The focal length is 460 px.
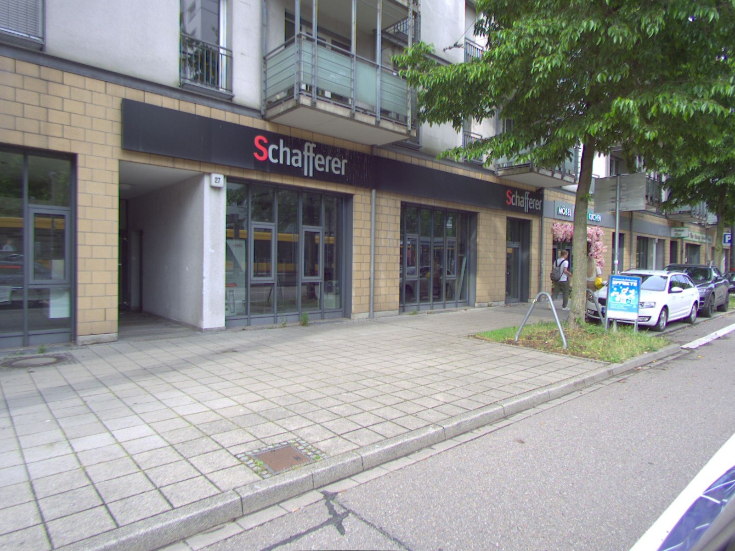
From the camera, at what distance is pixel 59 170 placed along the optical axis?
8.48 metres

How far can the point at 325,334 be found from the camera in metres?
8.79

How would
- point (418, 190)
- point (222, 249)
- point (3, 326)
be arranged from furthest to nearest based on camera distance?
point (418, 190) → point (222, 249) → point (3, 326)

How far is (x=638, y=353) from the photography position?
26.0 feet

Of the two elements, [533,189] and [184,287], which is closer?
[184,287]

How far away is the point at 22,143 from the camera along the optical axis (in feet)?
21.5

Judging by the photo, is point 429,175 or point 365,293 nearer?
point 365,293

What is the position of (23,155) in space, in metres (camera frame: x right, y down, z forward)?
(-5.39, -1.80, 6.90)

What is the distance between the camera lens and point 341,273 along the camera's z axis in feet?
37.5

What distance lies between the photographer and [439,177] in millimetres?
12909

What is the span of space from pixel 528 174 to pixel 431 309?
220 inches

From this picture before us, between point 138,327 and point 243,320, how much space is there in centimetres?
205

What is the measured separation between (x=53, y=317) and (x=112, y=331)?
0.99 metres

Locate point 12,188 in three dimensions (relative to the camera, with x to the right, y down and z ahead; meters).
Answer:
(-8.47, -2.00, 10.50)

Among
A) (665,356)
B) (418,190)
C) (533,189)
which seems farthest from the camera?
(533,189)

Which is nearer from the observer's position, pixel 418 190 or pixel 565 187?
pixel 418 190

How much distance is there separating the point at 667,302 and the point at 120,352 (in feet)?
40.0

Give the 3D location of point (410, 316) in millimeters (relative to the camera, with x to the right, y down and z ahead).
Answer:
(1099, 1004, 11842)

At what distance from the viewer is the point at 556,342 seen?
8475 millimetres

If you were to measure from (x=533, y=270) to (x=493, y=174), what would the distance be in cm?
410

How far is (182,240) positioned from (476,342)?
6.26 metres

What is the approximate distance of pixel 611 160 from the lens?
2187 centimetres

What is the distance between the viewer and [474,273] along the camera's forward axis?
49.0ft
